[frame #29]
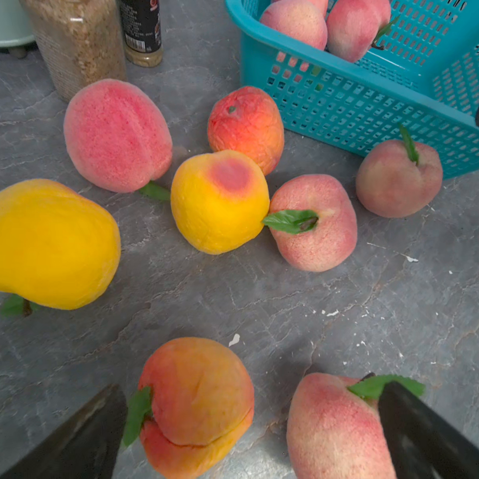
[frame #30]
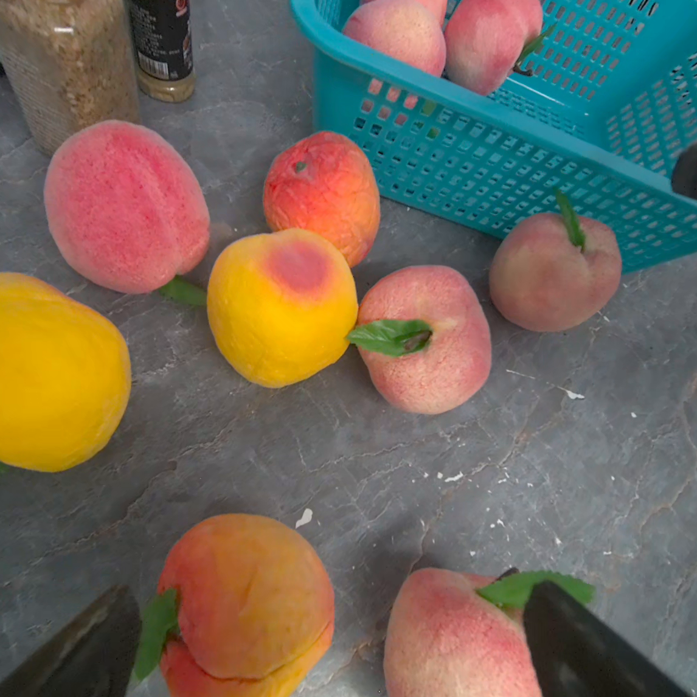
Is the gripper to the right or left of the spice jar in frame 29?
right

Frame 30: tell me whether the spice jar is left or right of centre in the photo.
left

